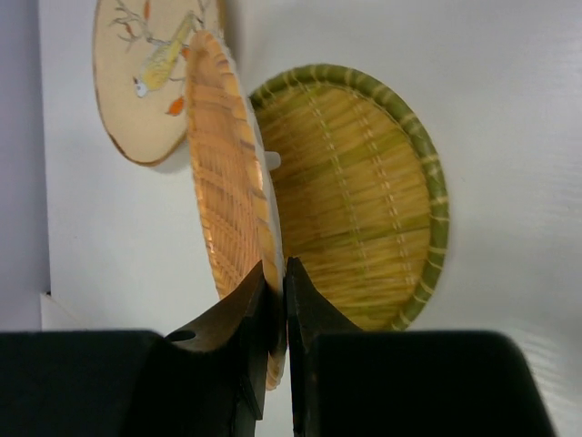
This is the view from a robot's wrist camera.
### Tell me the distance from the viewpoint to the held plate at 223,182. Answer in inches. Roughly is fine.
9 inches

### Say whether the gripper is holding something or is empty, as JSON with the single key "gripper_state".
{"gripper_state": "holding"}

### How far away from the viewer does the spot at 133,246 sit? Answer in inches. Roughly is fine.
16 inches

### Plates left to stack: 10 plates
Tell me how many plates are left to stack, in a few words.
10 plates

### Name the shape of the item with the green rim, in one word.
Round

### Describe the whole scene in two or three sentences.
A dark gripper holds an orange-brown, plate-like object with a pale rim, tilted on its edge. Below it, on a pale surface, is a round yellowish item with a green rim, and near the top is a cream round item decorated with a bird-like picture.

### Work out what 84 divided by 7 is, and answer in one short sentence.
84 divided by 7 is 12.

